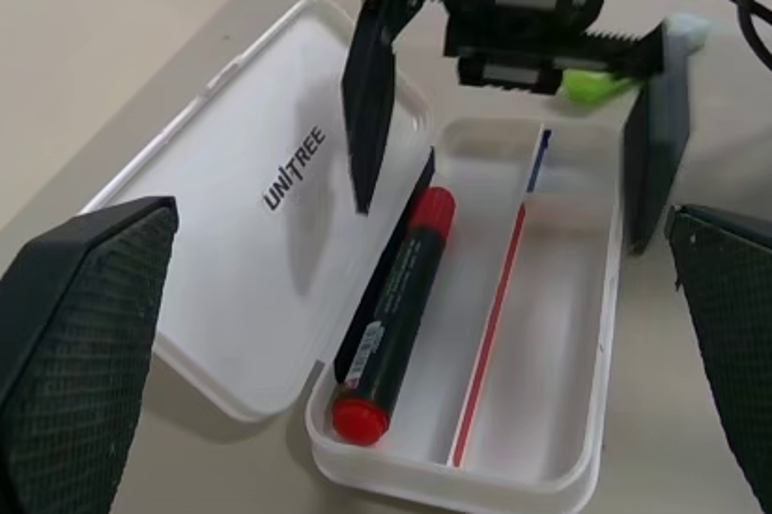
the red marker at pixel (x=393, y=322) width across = 1.6 centimeters.
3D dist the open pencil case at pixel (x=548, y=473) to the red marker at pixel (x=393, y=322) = 6.6 centimeters.
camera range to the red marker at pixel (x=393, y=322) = 24.3 centimeters.
